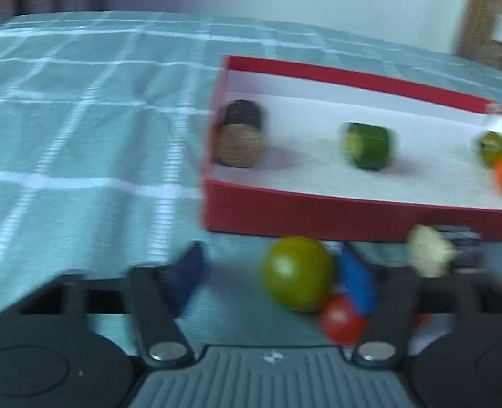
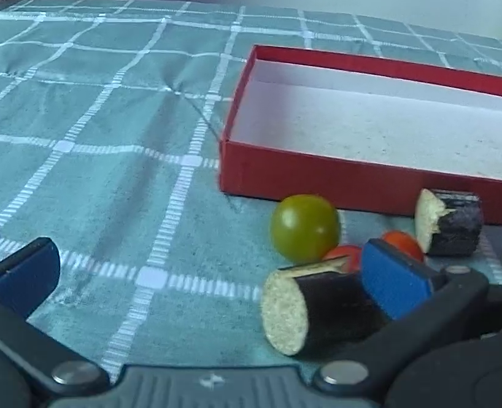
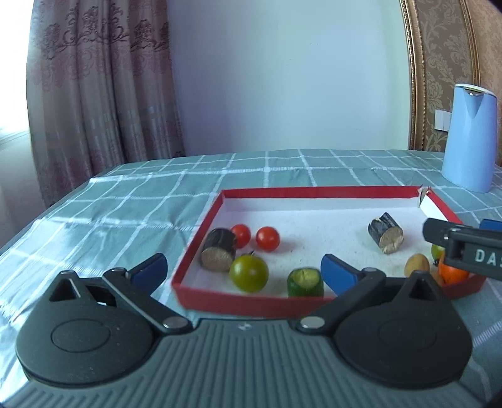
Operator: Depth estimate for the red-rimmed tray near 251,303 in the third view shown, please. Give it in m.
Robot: 0.164 metres.
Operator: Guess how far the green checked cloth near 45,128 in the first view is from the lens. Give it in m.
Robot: 0.237 metres.
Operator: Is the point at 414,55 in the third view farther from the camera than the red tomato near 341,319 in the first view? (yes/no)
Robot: Yes.
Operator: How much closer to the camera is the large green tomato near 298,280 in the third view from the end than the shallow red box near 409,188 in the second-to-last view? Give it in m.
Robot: 0.101 metres.
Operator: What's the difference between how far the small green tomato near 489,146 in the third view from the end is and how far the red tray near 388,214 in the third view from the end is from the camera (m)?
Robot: 0.087 metres.
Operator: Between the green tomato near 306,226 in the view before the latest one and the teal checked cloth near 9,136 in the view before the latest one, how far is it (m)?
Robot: 0.220 metres.
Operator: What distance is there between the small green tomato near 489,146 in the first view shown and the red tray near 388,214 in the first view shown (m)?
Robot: 0.173 metres.
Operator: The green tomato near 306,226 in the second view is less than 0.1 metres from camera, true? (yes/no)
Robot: No.
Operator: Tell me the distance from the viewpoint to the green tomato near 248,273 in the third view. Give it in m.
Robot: 0.191 metres.
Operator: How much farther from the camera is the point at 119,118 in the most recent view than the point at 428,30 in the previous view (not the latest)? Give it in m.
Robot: 0.240 metres.
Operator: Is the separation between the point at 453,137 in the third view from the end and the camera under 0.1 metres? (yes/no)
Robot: No.
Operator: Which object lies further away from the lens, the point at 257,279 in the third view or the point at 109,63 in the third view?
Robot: The point at 109,63 in the third view.
